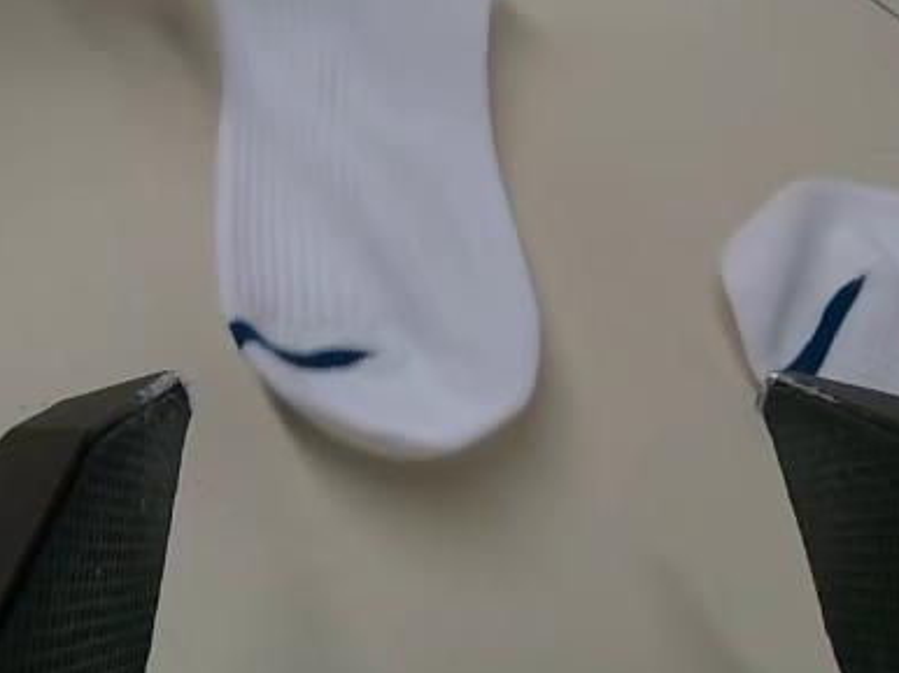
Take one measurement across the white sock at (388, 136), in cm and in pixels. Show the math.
Real size ≈ 7.6 cm
Opposite edges: (220, 151), (490, 128)
Size in pixels = √((490 - 220)² + (151 - 128)²) = 271 px
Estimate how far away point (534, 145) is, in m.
0.26
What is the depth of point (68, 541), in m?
0.07
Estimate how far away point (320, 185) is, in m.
0.24
